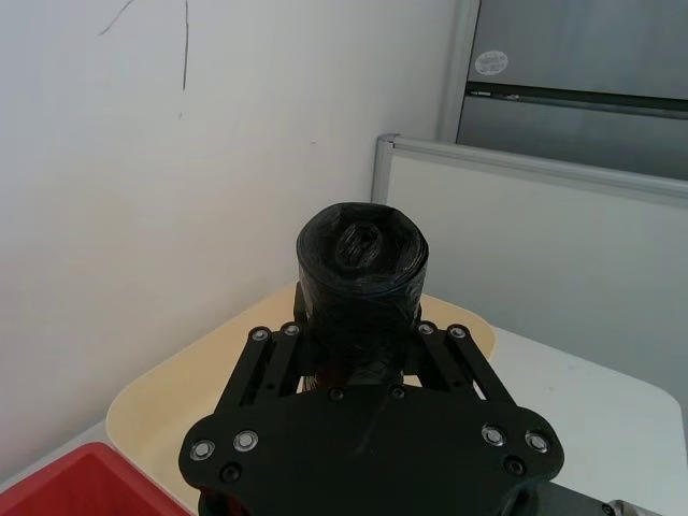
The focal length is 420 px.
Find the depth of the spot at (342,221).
roughly 15.0 cm

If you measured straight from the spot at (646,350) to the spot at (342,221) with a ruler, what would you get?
roughly 71.0 cm

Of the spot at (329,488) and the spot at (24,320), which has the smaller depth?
the spot at (329,488)

